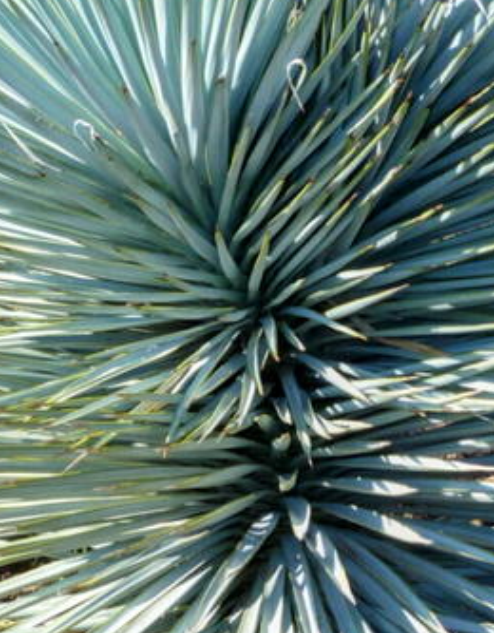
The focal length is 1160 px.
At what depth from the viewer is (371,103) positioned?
3.01m

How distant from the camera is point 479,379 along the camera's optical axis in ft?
9.59

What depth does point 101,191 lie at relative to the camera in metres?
3.00

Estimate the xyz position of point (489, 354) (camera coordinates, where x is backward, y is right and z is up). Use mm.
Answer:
(-2911, 612, -96)

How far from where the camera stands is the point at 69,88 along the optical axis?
9.78ft

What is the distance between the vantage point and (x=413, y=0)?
310 centimetres

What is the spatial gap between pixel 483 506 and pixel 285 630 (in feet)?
2.09

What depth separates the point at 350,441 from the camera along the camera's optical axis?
3018 mm

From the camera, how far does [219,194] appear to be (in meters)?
3.00

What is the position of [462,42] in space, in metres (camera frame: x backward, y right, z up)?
(-3.12, 0.59, 0.74)

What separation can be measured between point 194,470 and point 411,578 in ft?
2.33

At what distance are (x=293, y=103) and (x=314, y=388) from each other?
0.75 m

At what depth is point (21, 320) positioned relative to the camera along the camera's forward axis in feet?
10.9

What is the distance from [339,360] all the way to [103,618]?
2.99 ft

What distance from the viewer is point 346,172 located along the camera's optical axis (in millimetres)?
2761

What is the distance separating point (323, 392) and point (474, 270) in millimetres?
529

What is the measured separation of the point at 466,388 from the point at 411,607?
569 mm

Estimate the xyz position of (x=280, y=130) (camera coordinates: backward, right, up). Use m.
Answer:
(-2.98, 0.09, 0.48)
